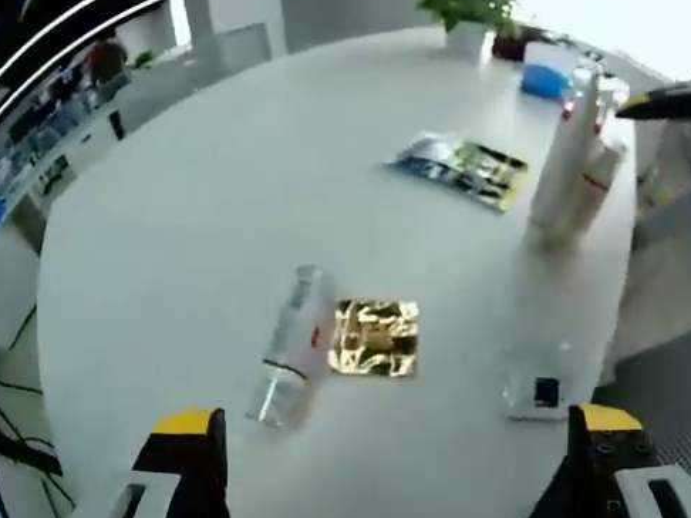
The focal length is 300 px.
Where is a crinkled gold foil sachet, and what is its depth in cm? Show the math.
Pixel: (376, 337)
Opposite edges: (333, 335), (416, 340)
Apparent size = sqrt((416 - 333)**2 + (340 - 335)**2) = 83 px
Actual size ~ 6.3 cm
Distance = focal length * actual size / apparent size = 300 * 6.3 / 83 = 22.8 cm
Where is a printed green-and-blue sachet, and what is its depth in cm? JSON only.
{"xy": [464, 170], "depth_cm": 33.7}
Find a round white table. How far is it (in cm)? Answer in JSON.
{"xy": [186, 215], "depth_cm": 31.6}
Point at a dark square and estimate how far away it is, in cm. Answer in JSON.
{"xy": [542, 390], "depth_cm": 19.0}
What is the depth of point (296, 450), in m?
0.17
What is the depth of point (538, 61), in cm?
50.1
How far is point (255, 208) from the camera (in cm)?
31.2
